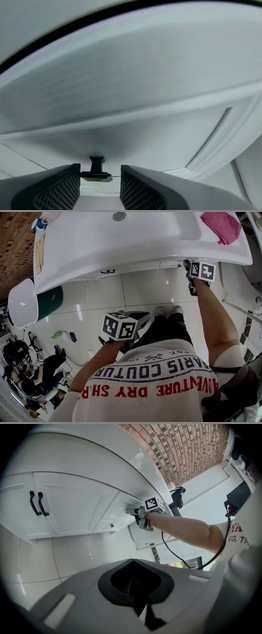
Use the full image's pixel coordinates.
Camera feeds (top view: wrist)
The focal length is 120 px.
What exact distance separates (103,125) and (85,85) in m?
0.035

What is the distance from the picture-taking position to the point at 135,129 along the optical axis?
86 mm

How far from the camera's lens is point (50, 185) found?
5.1 centimetres

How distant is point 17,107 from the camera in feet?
0.185

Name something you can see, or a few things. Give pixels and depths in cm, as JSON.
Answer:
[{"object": "small black knob", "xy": [97, 168], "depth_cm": 10.3}]

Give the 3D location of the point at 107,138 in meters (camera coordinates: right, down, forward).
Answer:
(-0.019, 0.027, 0.091)

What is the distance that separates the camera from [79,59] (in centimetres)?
4.5

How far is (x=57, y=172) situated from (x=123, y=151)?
0.062 m

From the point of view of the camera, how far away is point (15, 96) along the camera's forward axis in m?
0.051

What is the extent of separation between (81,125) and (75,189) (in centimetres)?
6.5

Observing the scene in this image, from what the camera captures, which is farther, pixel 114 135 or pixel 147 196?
pixel 114 135

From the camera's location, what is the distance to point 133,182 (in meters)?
0.080

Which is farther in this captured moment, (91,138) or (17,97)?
(91,138)

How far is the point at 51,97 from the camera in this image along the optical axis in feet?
0.185

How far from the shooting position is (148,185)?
2.61 inches

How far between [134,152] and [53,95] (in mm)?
88

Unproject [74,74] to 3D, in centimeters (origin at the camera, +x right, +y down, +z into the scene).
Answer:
(-2.7, -1.5, 4.9)

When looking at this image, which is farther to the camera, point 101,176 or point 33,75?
point 101,176
